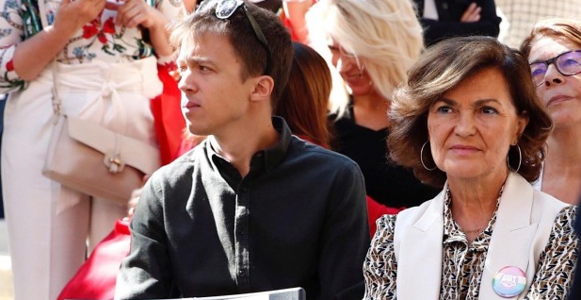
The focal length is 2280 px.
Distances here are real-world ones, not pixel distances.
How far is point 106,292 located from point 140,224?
0.60m

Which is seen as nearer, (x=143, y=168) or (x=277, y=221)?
(x=277, y=221)

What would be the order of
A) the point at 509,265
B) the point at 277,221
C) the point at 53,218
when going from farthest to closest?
the point at 53,218
the point at 277,221
the point at 509,265

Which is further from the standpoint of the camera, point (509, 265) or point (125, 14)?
point (125, 14)

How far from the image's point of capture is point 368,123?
9.00 meters

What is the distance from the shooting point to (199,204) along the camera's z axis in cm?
682

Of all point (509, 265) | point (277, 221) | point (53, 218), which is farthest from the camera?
point (53, 218)

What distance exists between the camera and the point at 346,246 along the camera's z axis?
21.6 feet

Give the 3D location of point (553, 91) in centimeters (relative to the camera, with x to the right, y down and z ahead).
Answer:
(83, -19, 726)

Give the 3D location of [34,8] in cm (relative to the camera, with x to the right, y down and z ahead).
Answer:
(-96, -53, 856)

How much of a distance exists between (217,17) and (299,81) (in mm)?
1331

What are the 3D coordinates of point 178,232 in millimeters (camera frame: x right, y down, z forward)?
(-332, 244, 6774)

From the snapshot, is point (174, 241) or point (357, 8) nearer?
point (174, 241)

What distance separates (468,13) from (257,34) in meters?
3.41

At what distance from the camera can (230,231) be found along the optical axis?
22.0 feet

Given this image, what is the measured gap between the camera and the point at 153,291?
6656mm

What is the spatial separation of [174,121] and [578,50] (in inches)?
74.0

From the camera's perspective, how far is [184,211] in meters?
6.82

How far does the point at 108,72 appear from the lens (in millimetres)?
8524

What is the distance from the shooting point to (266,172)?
6.78 m

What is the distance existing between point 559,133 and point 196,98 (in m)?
1.28

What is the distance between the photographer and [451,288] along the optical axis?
569 centimetres

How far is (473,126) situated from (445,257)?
354 millimetres
